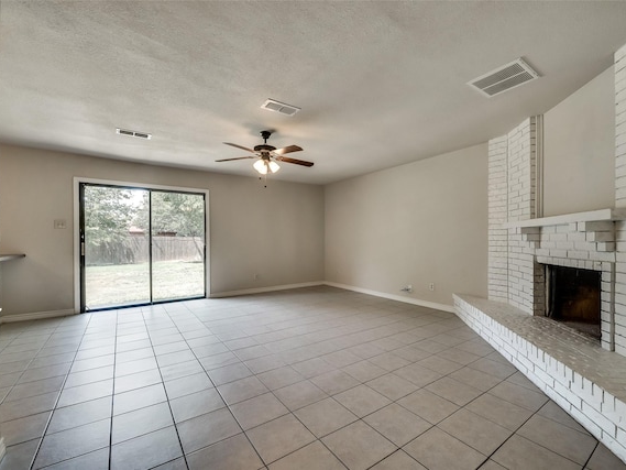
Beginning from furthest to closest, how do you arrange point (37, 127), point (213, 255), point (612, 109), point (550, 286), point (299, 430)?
point (213, 255) → point (37, 127) → point (550, 286) → point (612, 109) → point (299, 430)

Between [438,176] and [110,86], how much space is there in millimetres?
4634

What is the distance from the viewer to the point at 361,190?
6590mm

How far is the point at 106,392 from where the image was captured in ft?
8.26

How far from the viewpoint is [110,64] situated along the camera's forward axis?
2.42 m

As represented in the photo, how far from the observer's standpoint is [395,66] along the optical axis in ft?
7.65

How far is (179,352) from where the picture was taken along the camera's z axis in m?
3.32

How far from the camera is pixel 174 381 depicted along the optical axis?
2662 mm

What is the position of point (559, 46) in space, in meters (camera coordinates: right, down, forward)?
(1.85, -1.41, 2.04)

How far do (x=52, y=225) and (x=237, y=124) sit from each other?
12.5ft

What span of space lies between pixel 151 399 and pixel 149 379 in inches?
15.3

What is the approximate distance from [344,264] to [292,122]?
4.31m

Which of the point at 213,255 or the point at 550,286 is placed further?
the point at 213,255

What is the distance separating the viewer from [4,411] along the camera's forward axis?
2.27 meters

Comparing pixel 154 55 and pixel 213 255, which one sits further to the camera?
pixel 213 255

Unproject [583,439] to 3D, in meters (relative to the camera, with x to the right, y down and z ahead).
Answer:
(1.73, 1.31, 1.73)

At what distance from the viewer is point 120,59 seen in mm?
2356

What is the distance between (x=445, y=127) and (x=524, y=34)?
1.72 metres

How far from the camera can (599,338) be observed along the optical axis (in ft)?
8.07

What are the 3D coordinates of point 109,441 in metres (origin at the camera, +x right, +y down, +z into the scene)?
(-1.29, 1.32, 1.90)

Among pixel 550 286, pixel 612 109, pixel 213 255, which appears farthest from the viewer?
pixel 213 255

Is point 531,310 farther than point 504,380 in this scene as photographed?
Yes

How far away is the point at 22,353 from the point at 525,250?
598 cm
